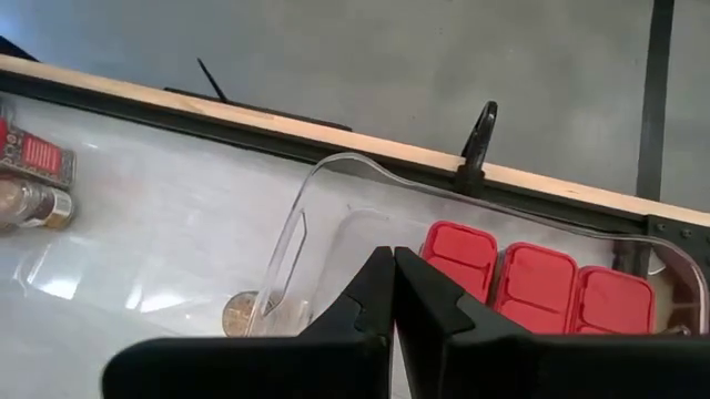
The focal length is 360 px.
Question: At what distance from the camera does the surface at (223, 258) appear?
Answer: 34.6 cm

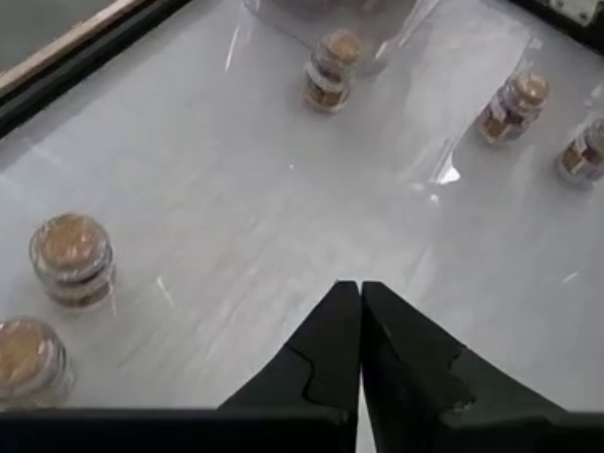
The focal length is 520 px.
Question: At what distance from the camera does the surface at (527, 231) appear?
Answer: 42.1 cm

